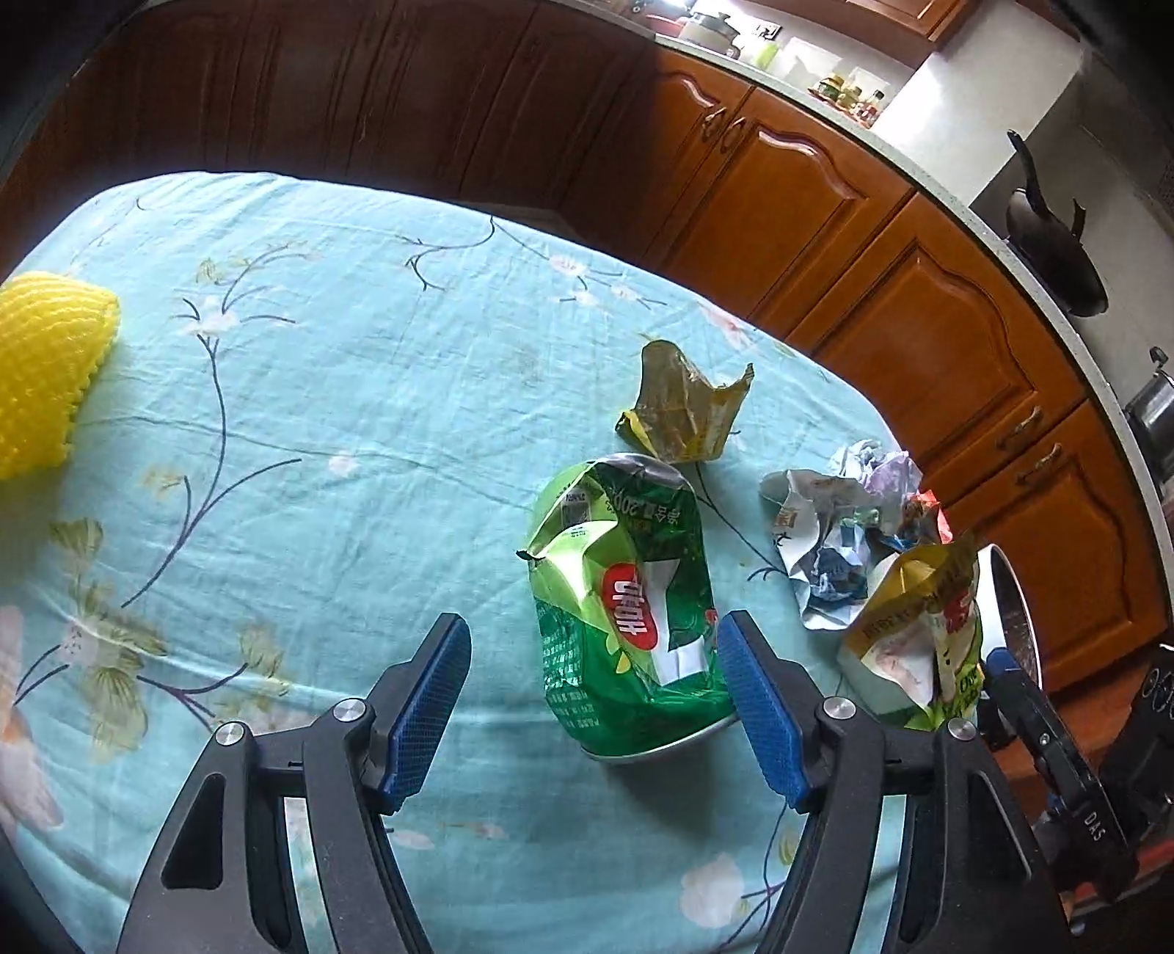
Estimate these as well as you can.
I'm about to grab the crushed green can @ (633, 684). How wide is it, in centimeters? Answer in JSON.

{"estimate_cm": 5.9}

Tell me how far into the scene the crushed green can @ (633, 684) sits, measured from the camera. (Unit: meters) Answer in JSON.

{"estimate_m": 0.121}

